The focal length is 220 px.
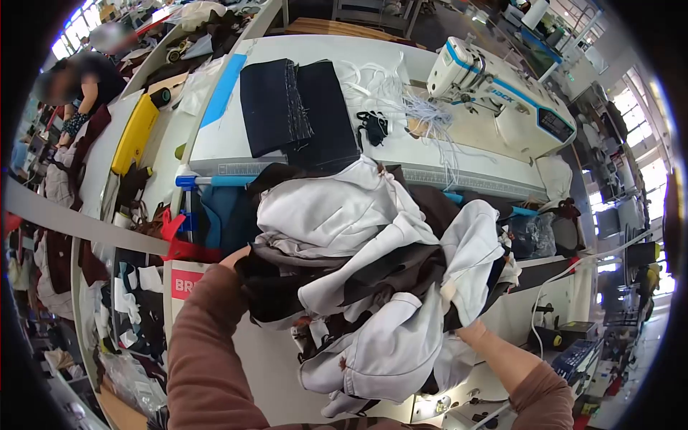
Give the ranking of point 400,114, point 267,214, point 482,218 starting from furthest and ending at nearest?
point 400,114, point 267,214, point 482,218

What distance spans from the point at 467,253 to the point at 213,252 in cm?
54.3

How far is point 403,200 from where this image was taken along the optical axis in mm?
285

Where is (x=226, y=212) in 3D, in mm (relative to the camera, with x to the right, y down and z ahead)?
(-303, -28, 523)

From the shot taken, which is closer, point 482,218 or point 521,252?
point 482,218

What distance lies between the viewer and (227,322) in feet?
0.771

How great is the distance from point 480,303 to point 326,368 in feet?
0.640

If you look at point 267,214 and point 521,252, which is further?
point 521,252

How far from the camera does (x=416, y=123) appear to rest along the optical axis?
1.569 ft

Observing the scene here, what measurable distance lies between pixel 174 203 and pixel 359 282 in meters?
0.428

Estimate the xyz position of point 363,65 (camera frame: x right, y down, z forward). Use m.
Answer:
(0.058, -0.444, 0.504)

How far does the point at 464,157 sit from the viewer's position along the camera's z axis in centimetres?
47.4

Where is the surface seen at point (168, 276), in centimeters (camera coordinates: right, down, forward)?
(-36.4, 11.1, 34.5)

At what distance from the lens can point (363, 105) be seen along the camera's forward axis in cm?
47.0

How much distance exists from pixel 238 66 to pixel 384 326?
711mm

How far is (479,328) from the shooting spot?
0.878 feet

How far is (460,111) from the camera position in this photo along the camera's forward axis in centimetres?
50.9

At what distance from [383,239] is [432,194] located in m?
0.205

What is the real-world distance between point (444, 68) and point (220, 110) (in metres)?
0.528

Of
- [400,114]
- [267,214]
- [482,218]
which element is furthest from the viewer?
[400,114]

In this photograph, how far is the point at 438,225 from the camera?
326 mm

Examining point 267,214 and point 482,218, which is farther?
point 267,214

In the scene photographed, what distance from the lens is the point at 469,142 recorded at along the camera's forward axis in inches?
19.15
